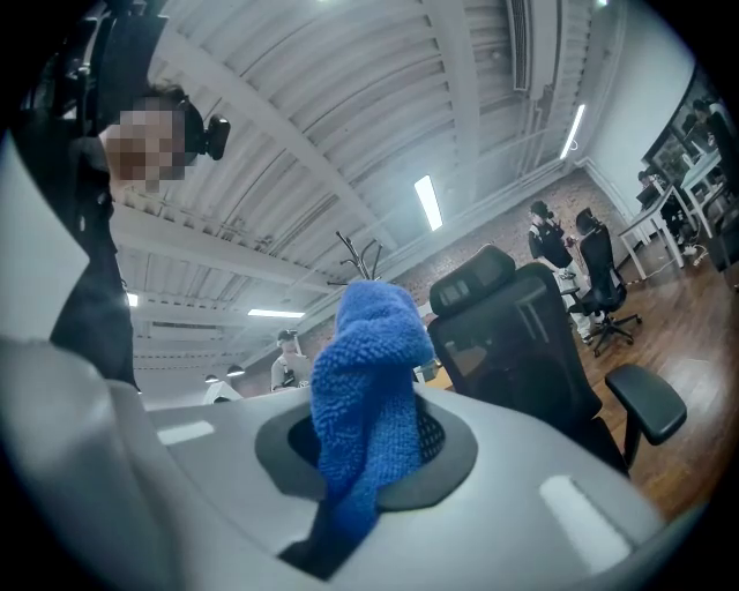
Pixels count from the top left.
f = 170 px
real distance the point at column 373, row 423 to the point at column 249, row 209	226.5 cm
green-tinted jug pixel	No green-tinted jug in view
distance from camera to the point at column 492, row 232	275.4 cm
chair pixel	column 521, row 346
